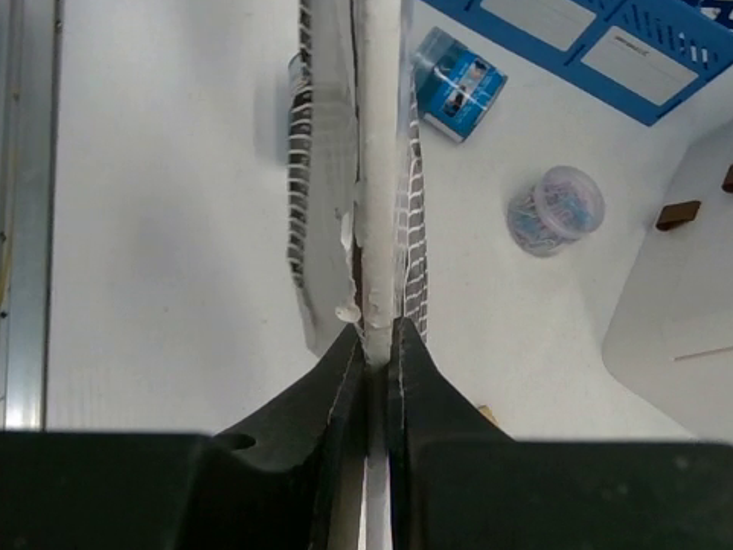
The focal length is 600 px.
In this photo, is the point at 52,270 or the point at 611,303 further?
the point at 611,303

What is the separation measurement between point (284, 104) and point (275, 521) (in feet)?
1.490

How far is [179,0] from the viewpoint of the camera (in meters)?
0.476

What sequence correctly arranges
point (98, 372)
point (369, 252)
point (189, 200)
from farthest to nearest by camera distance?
point (189, 200), point (98, 372), point (369, 252)

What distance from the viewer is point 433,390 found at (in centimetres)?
9.7

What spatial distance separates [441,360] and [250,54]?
0.283 metres

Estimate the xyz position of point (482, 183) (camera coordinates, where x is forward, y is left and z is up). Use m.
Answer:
(0.495, -0.098, 0.077)

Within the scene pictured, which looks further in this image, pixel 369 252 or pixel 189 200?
pixel 189 200

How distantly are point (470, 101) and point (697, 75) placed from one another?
207mm

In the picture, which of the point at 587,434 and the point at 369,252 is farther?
the point at 587,434

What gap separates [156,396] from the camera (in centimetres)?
39.3

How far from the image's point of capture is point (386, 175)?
0.314 ft

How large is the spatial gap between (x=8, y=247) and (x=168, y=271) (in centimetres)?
10.4

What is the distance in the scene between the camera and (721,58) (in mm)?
457

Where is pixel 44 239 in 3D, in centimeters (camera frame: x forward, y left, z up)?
(41.0, 21.4, 2.3)

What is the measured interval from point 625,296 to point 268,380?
299 mm

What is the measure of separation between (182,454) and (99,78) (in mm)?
473

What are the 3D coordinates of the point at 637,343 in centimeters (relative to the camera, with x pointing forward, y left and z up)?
(43.6, -20.4, -5.2)

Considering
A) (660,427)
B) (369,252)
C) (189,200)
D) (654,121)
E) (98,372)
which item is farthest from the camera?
(654,121)

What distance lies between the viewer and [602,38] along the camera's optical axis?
48.7cm

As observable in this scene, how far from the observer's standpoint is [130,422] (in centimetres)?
38.6

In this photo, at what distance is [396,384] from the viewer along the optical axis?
0.101 meters

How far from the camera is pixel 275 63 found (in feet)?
1.575
